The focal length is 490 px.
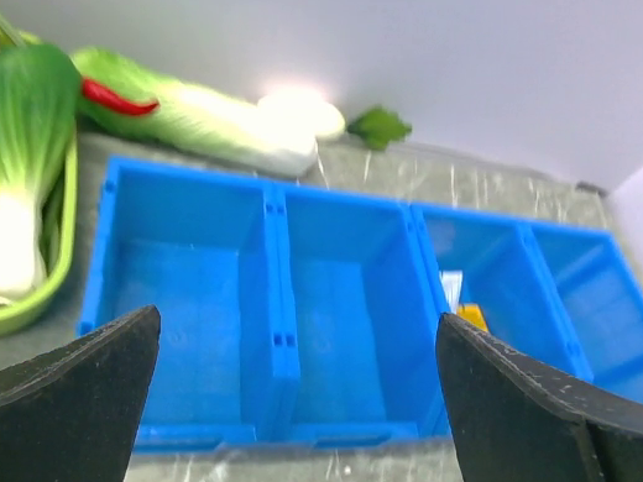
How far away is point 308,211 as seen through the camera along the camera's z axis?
51.0cm

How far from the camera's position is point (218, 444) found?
1.266 ft

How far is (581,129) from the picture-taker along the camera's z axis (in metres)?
0.81

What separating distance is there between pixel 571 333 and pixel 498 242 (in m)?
0.14

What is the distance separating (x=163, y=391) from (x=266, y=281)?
0.468 feet

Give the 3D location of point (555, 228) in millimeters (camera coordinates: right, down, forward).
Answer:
(291, -16, 604)

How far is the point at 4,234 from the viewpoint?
1.264 feet

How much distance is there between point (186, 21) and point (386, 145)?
12.88 inches

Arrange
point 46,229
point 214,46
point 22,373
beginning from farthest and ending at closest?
point 214,46 → point 46,229 → point 22,373

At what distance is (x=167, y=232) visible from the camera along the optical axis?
1.680 feet

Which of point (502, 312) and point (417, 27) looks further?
point (417, 27)

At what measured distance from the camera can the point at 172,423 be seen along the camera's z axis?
1.390ft

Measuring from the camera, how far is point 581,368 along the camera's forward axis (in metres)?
0.48

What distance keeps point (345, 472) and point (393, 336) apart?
14.2 centimetres

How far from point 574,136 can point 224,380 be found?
27.59 inches

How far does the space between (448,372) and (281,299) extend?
11.11 inches

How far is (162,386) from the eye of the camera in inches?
17.28

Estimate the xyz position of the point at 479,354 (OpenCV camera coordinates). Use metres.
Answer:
(0.036, 0.026, 0.110)

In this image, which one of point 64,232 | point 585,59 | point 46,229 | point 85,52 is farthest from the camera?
point 585,59

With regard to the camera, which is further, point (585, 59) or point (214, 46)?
point (585, 59)

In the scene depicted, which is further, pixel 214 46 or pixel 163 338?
pixel 214 46

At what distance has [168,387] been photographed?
44.0 centimetres

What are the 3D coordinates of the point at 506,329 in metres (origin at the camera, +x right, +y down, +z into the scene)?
(0.222, 0.107, 0.578)
